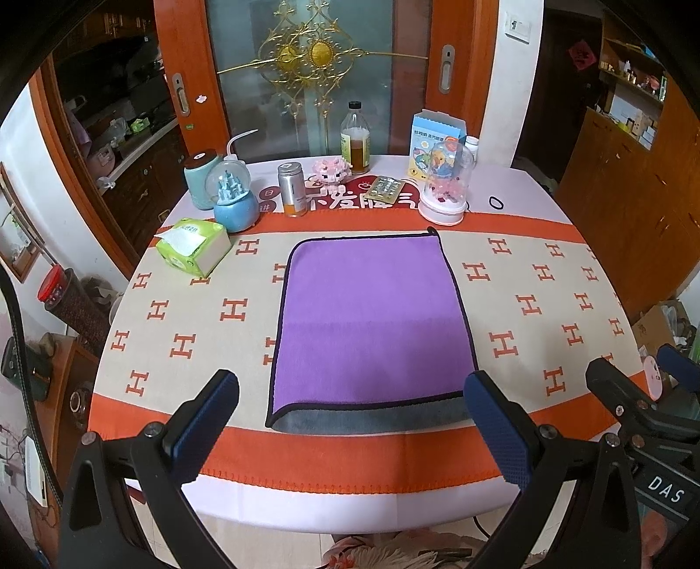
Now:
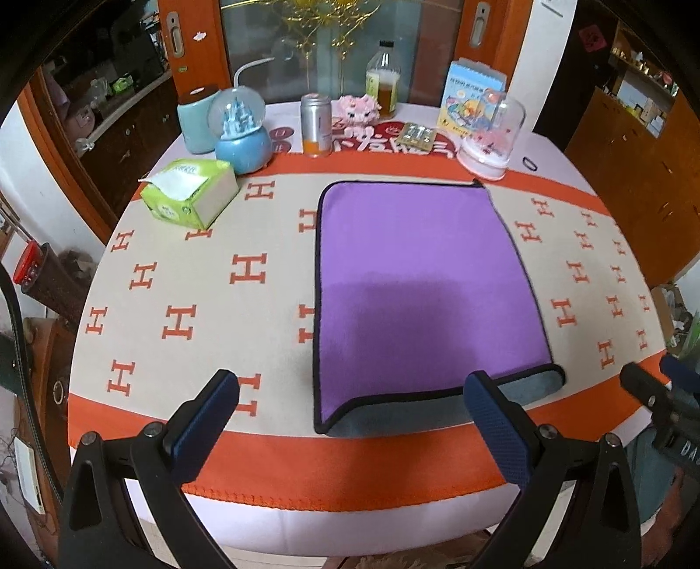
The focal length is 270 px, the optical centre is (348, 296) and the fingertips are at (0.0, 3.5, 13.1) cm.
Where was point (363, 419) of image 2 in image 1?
[298, 419]
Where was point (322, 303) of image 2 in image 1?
[281, 336]
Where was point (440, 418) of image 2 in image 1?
[363, 426]
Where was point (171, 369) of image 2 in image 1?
[175, 378]
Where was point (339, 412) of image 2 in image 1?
[280, 413]
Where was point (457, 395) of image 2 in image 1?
[376, 409]
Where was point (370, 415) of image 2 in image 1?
[303, 417]
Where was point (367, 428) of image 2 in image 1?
[304, 427]
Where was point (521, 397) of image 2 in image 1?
[437, 417]
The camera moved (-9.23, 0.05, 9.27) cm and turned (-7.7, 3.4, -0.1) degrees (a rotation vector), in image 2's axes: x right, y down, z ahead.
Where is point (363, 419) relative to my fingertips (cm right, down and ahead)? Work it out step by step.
In image 1: (298, 419)
Lens distortion: too large to triangulate
Depth ~ 22.1 cm
Right of the camera ~ 1.4 cm
Down from the camera ~ 10.8 cm
Offset = (right, down, depth) - fingertips = (1.4, 10.8, 22.1) - (0.0, 3.5, 13.1) = (1.4, 7.3, 9.0) cm
Would closing now pinch that exact spot? no
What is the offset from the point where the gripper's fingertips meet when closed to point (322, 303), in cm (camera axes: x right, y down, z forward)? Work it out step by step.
In image 1: (281, 336)
Lens distortion: small
Without the rotation = (281, 336) rotated by (7.7, -3.4, 0.1) degrees = (264, 300)
Parallax in x = 264 - 322 = -58 px
Pixels from centre = 264 - 348 = -84 px
Depth = (focal length * move right - pixels from centre * move ahead) / parallax = (270 * (-9.23) - (-84) * 9.27) / (-58) = (-2492.1 - (-778.68)) / (-58) = -1713.42 / (-58) = 29.5 cm
Right of the camera = (x - centre x) * depth / focal length = (322 - 348) * 29.5 / 270 = -2.8 cm
Down from the camera = (y - centre y) * depth / focal length = (303 - 296) * 29.5 / 270 = 0.8 cm
Offset = (right, down, depth) - fingertips = (-2.8, 0.8, 29.5) - (0.0, 3.5, 13.1) = (-2.8, -2.7, 16.4) cm
Would closing now pinch that exact spot? no
